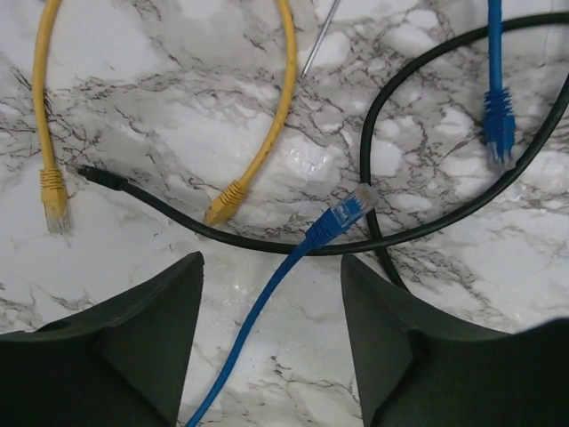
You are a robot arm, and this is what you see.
Of the two, the surface at (94, 352) and the surface at (235, 306), which is closest to the camera? Reply in plain English.
Pretty sure it's the surface at (94, 352).
Tell me the distance between the camera and the surface at (98, 321). Reply in plain English.
I'd say 7.8 centimetres.
Let me check the distance from the surface at (332, 55) to the surface at (340, 384). Reply in plain English.
Approximately 20.6 centimetres.
